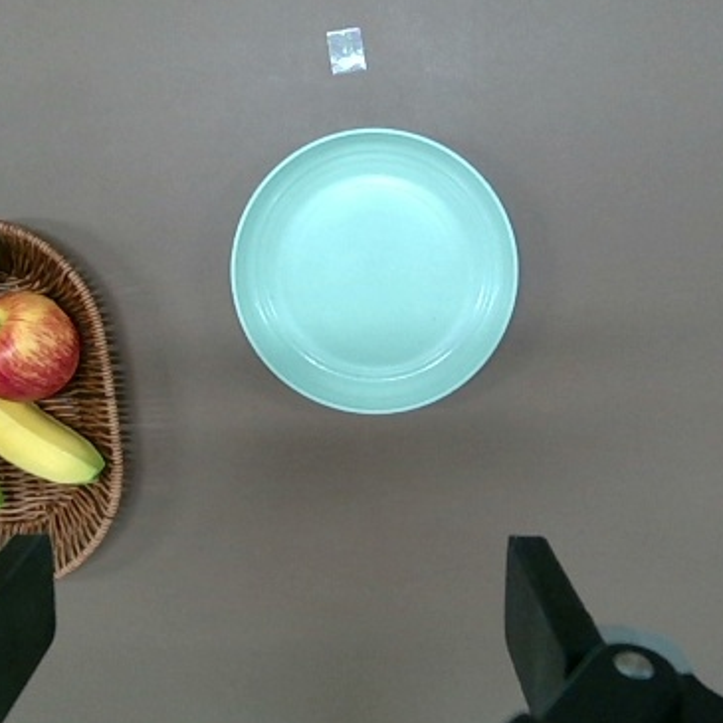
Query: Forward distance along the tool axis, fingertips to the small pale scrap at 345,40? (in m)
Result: About 0.390 m, forward only.
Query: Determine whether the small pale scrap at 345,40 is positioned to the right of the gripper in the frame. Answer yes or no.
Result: Yes
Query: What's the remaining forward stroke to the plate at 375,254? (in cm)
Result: 38.6 cm in the pointing direction.
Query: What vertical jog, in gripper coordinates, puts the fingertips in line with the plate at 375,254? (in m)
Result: The gripper should go 0.034 m up.
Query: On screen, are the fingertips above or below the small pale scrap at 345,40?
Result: The fingertips appear below the small pale scrap at 345,40 in the picture.
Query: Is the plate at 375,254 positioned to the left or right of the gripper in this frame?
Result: That's right.
